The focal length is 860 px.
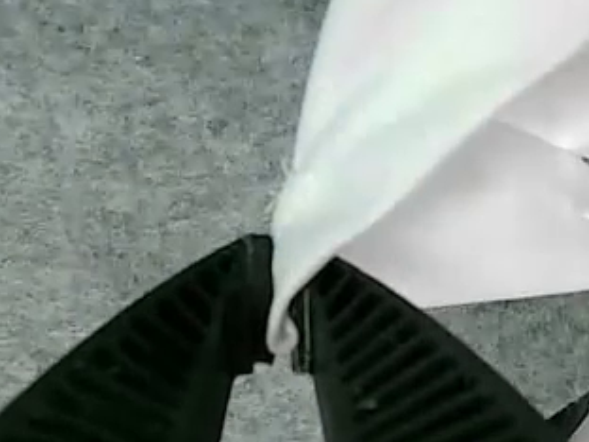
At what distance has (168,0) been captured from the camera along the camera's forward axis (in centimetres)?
18.5

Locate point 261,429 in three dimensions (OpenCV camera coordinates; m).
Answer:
(-0.009, 0.056, 0.241)

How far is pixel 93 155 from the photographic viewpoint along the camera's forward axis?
20.4cm

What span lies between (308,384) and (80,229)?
0.235ft

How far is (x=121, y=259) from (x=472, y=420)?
0.454 ft

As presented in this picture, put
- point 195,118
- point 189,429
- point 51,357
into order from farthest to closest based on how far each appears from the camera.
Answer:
point 51,357
point 195,118
point 189,429

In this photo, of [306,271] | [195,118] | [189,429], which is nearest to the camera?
[189,429]

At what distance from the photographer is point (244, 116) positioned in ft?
0.65

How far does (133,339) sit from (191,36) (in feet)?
0.32

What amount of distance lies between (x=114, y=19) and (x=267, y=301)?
9.0 cm

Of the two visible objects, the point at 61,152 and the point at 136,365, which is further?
the point at 61,152

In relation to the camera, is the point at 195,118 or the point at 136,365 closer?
the point at 136,365

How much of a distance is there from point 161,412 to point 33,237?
0.13m

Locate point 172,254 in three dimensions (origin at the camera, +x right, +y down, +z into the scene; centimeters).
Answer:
(-3.0, 0.8, 21.6)

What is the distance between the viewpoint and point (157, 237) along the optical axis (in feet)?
0.70

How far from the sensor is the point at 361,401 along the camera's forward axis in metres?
0.10

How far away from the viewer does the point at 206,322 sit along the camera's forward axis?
116mm

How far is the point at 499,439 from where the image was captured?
91mm

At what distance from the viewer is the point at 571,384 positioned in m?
0.23

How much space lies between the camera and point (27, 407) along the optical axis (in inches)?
3.76

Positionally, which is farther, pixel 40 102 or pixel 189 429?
pixel 40 102

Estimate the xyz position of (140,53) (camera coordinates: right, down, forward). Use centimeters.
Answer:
(-3.5, -3.8, 19.1)

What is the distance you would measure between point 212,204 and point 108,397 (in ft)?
0.37
